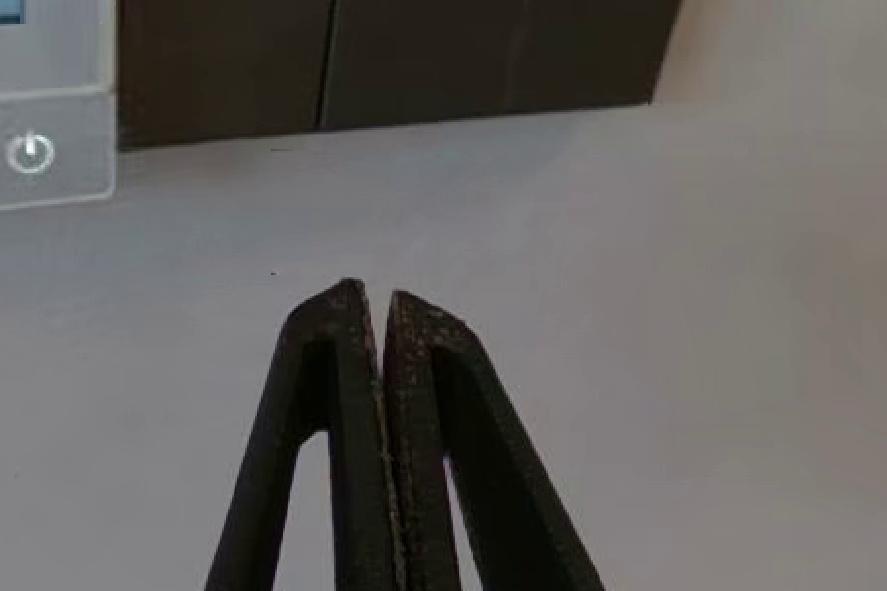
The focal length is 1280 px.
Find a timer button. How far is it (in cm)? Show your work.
Pixel: (30, 150)
Opposite edges: (29, 101), (39, 205)
Size in the image = √((39 - 29)² + (205 - 101)²) = 104 px
True size ≈ 1.4 cm
Distance = focal length × true size / size in the image = 1280 × 1.4 / 104 = 17.2 cm
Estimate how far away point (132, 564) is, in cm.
23.6
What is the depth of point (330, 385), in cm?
11.5
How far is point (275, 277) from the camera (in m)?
0.21
